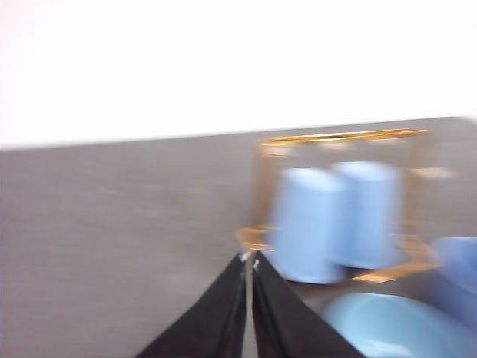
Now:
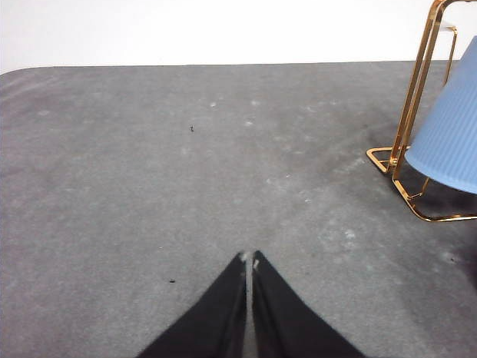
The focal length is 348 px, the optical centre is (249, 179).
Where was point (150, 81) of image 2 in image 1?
[39, 167]
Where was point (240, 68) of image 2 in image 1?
[132, 144]
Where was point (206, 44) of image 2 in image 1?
[96, 123]
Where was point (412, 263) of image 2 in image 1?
hidden
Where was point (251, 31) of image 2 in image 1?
[140, 111]
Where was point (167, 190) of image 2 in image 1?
[58, 299]
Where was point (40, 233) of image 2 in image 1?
out of view
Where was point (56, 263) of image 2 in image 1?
out of view
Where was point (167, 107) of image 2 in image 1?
[57, 198]
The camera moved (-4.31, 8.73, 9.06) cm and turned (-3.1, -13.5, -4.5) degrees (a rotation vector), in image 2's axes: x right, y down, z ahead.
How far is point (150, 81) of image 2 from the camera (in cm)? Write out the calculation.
Match in image 1: (39, 167)
Lens distortion: small
Corrected for the turn = (39, 167) rotated by (3.1, 13.5, 4.5) degrees = (140, 138)
Parallax in y = 138 − 81 = 57 px
Pixels from centre = 138 − 179 = -41 px
Depth = (focal length × move down − pixels from centre × move ahead) ÷ parallax = (348 × 8.73 − (-41) × 9.06) ÷ 57 = (3038.04 − (-371.46)) ÷ 57 = 3409.5 ÷ 57 = 59.8 cm
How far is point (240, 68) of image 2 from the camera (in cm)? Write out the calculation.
Match in image 1: (132, 144)
Lens distortion: small
Corrected for the turn = (132, 144) rotated by (3.1, 13.5, 4.5) degrees = (221, 121)
Parallax in y = 121 − 68 = 53 px
Pixels from centre = 121 − 179 = -58 px
Depth = (focal length × move down − pixels from centre × move ahead) ÷ parallax = (348 × 8.73 − (-58) × 9.06) ÷ 53 = (3038.04 − (-525.48)) ÷ 53 = 3563.52 ÷ 53 = 67.2 cm
